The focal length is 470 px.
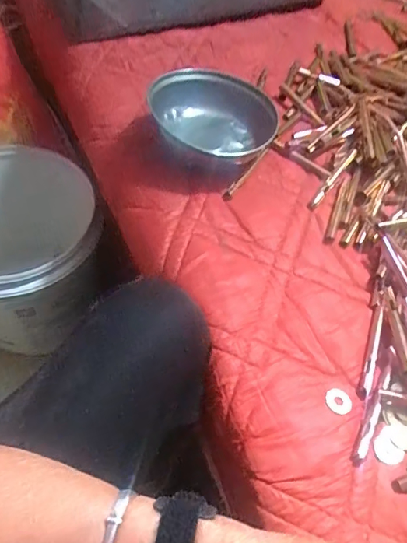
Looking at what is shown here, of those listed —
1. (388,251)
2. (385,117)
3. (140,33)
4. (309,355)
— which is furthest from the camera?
(140,33)

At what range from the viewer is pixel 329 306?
43.2 centimetres

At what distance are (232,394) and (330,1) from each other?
2.172 feet

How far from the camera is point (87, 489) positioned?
0.27 metres

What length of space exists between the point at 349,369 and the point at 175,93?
34.4 centimetres

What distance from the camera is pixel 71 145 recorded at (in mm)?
909

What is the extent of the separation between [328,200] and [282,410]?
23.9 centimetres

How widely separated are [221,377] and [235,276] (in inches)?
4.03

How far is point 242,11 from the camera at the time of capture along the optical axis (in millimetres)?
653

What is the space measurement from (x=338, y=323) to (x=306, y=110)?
297mm

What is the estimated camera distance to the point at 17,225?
0.95m

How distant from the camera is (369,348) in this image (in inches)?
16.14

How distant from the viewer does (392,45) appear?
68.1 centimetres

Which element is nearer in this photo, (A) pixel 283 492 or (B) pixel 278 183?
(A) pixel 283 492

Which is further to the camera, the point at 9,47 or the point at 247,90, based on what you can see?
the point at 9,47

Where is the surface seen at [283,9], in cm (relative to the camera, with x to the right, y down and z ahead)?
(11.6, -38.0, 68.6)

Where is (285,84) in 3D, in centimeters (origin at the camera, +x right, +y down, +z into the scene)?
(10.7, -24.3, 61.1)

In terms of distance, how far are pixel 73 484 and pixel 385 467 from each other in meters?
0.23

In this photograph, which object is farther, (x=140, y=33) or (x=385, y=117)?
(x=140, y=33)

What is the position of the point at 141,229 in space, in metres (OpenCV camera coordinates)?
(-0.065, -0.044, 0.489)

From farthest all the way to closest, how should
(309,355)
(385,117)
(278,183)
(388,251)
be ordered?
(385,117), (278,183), (388,251), (309,355)

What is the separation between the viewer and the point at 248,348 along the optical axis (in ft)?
1.30

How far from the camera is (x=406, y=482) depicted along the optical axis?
1.131 ft
